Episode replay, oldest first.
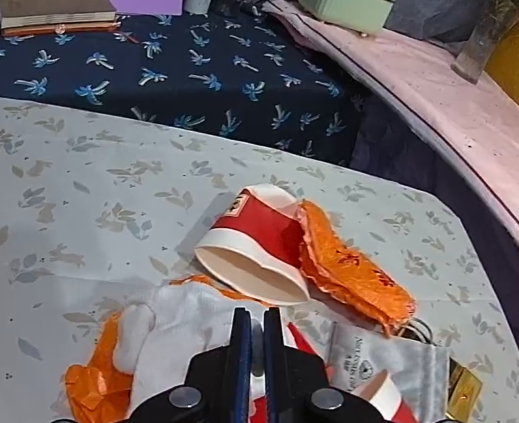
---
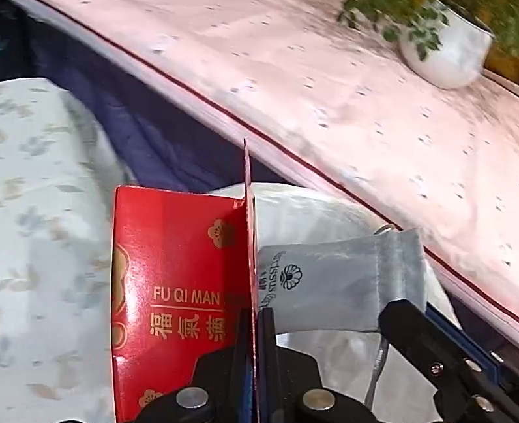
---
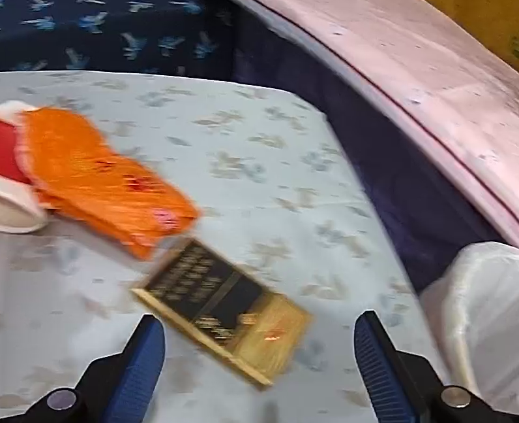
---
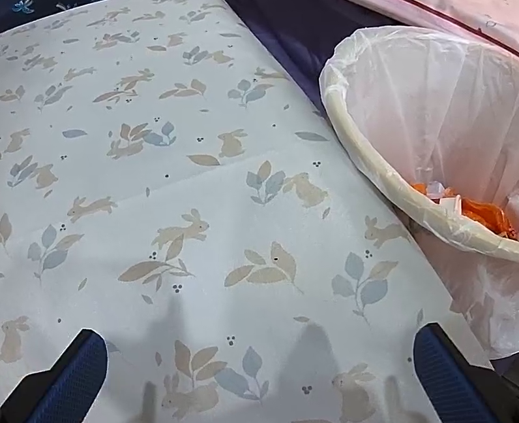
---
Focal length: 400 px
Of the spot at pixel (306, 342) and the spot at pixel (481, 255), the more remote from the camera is the spot at pixel (481, 255).
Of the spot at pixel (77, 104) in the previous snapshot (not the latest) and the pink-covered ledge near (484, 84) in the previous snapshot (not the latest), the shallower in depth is the spot at pixel (77, 104) in the previous snapshot (not the latest).
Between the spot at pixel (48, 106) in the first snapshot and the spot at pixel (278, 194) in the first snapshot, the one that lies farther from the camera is the spot at pixel (48, 106) in the first snapshot.
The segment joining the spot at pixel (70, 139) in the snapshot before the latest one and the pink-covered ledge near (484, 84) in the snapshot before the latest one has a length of 67.3 cm.
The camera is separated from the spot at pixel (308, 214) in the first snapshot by 29.9 cm.
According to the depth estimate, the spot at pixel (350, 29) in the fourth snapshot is 55.4 cm from the camera.
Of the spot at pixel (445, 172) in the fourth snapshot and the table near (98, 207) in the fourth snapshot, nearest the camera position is the table near (98, 207) in the fourth snapshot.
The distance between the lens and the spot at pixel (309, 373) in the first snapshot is 8.5 cm.
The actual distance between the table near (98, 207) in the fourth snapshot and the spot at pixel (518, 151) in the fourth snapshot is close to 36.7 cm.
